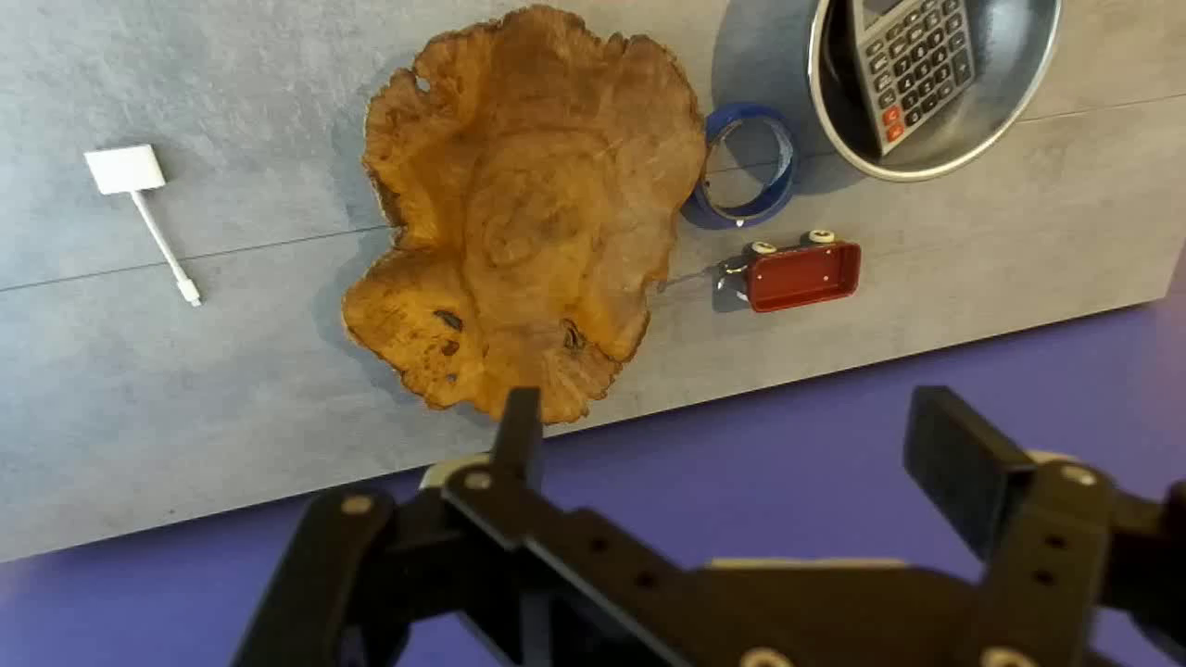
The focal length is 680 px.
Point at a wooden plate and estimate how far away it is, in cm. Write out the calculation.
Pixel: (537, 204)
Opposite edges: (367, 173), (671, 256)
Apparent size = sqrt((671 - 367)^2 + (256 - 173)^2) = 315 px
True size: about 23.1 cm
Depth = focal length * true size / apparent size = 680 * 23.1 / 315 = 49.9 cm
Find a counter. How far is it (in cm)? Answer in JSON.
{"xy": [233, 389], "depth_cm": 53.8}
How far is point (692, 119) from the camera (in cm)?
48.6
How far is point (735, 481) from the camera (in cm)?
61.9
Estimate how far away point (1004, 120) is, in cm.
52.2
